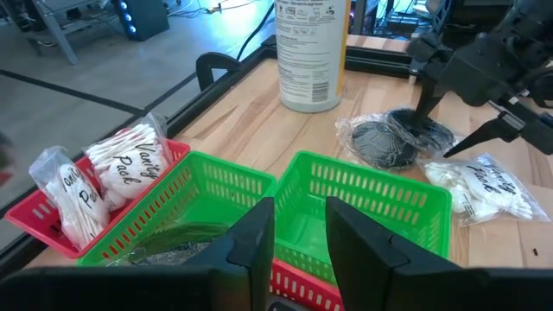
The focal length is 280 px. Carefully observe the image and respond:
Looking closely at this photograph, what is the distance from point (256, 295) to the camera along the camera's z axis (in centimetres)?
6.4

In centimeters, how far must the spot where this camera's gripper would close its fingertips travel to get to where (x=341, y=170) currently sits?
19.3

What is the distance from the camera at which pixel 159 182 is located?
284 millimetres

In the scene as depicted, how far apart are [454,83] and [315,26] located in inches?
7.54

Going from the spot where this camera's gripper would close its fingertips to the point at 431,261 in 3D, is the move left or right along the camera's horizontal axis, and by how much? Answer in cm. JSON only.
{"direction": "right", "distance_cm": 2.3}

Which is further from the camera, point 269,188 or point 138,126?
point 138,126

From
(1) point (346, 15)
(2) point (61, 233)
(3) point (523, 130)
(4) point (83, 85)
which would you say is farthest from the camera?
(4) point (83, 85)

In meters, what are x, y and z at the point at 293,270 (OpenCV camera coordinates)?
(0.011, 0.084, 0.209)

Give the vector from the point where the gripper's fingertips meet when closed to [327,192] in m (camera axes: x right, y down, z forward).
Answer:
(0.045, 0.019, 0.207)

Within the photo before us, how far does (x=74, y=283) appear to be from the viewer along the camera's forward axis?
34 mm

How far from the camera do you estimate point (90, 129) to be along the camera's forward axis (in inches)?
76.89

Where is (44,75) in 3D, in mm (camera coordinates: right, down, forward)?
(-2239, -791, 2651)

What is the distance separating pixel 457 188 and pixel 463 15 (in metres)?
0.282

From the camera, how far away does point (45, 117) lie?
2108 mm

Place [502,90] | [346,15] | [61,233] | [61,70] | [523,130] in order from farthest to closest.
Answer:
1. [61,70]
2. [346,15]
3. [61,233]
4. [523,130]
5. [502,90]

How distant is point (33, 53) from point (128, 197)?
3.934 meters

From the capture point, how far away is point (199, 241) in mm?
255

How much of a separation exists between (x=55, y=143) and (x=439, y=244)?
230.3 centimetres

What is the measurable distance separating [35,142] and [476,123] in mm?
2442

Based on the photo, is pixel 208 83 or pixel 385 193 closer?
pixel 385 193

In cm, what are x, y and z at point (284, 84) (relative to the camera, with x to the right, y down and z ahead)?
(1.0, -11.7, 44.4)

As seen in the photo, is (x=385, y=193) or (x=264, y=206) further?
(x=385, y=193)

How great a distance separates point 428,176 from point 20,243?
45.2cm

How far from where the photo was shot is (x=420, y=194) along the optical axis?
267mm

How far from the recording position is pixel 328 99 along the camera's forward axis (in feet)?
1.460

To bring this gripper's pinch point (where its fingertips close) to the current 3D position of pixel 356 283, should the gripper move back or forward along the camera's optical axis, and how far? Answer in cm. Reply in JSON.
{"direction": "back", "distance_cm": 3.4}

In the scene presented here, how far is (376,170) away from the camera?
0.280m
